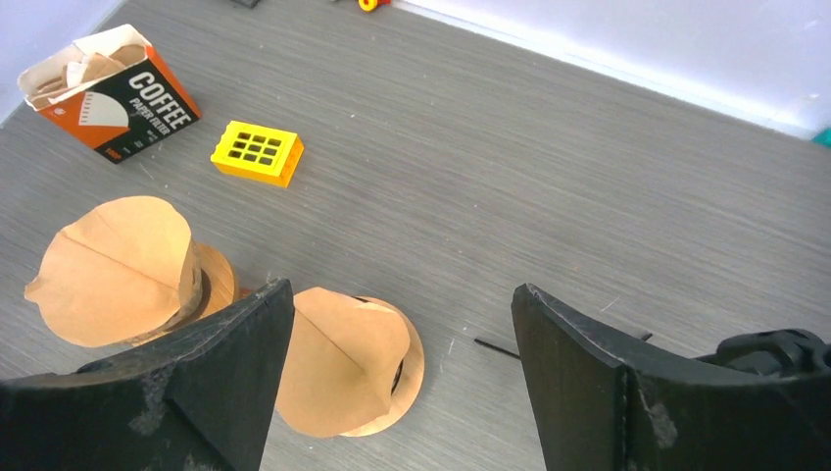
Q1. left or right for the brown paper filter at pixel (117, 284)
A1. left

